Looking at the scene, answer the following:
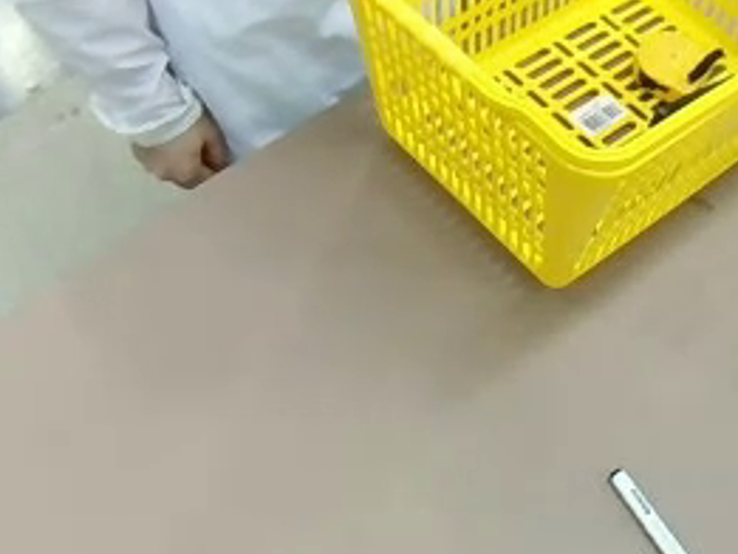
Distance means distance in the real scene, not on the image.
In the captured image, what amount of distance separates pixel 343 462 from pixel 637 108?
14.13 inches

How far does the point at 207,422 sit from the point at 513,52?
377 millimetres

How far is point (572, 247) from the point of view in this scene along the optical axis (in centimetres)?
61.6

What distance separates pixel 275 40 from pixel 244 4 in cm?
4.7

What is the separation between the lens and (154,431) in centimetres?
63.5

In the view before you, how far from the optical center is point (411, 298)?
0.68m

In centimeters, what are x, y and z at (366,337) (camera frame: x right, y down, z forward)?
(-0.3, 3.9, 66.6)

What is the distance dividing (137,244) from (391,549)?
0.28 meters

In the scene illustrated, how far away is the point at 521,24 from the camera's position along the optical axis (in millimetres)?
792

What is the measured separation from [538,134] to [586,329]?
0.20 metres

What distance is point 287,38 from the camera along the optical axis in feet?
2.88

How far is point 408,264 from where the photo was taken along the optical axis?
0.70m

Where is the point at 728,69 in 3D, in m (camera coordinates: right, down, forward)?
(0.285, -0.176, 0.787)

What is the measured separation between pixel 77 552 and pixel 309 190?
11.60 inches

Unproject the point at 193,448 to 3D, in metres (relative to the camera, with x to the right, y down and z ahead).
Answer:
(-0.112, 0.103, 0.628)

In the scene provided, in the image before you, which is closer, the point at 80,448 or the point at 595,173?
the point at 595,173

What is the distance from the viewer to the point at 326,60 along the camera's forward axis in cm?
90.2

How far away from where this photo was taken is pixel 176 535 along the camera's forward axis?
1.966 feet

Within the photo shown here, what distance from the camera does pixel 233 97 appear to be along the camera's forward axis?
0.94m
